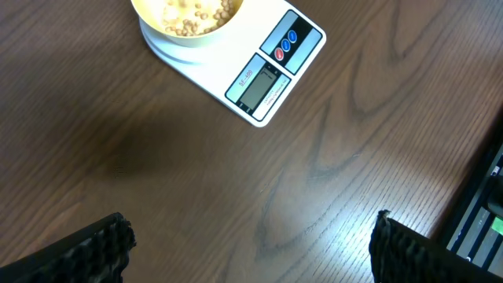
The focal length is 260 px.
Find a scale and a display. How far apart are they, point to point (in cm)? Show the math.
Scale: pixel (248, 67), depth ≈ 31.0 cm
Display: pixel (264, 81), depth ≈ 31.2 cm
Offset across the image ≈ 2.5 cm
Depth offset = 31.2 − 31.0 = 0.2 cm
Distance = √(offset across the image² + depth offset²) = √(2.5² + 0.2²) = 2.5 cm
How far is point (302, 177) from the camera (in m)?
0.318
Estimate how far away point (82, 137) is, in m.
0.314
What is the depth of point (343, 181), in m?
0.319
